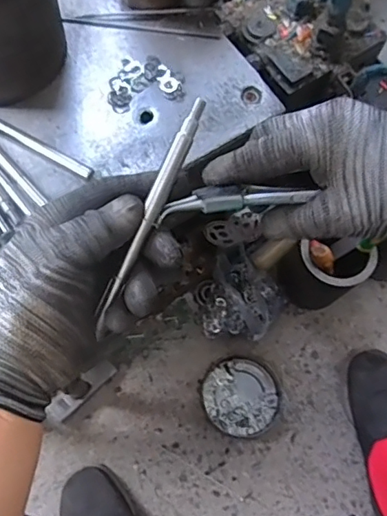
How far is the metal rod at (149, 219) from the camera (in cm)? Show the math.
Edges: (202, 99), (95, 331)
Physical span ~ 15.6 cm
Span in pixels = sqrt((202 - 95)**2 + (331 - 99)**2) = 255 px
Focal length ~ 520 px
Distance from the camera = focal length * physical span / span in pixels = 520 * 15.6 / 255 = 31.8 cm
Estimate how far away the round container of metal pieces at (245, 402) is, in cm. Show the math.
Edges: (240, 356), (240, 438)
Physical span ~ 13.1 cm
Span in pixels = 438 - 356 = 82 px
Distance from the camera = focal length * physical span / span in pixels = 520 * 13.1 / 82 = 83.1 cm
